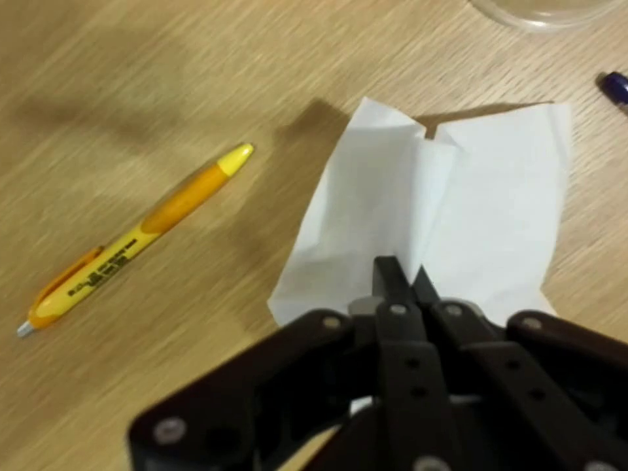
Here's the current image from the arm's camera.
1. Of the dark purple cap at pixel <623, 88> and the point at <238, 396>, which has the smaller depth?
the point at <238, 396>
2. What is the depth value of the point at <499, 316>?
0.216 metres, roughly.
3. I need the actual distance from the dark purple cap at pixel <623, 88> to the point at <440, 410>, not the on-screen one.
Roughly 0.196 metres.
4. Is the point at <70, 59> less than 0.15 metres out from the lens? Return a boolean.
false
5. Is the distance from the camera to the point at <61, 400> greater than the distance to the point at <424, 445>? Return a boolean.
true
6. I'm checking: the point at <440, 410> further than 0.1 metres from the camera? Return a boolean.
false
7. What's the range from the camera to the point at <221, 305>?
That's 0.232 metres.
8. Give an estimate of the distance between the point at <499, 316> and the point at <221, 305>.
That's roughly 0.129 metres.
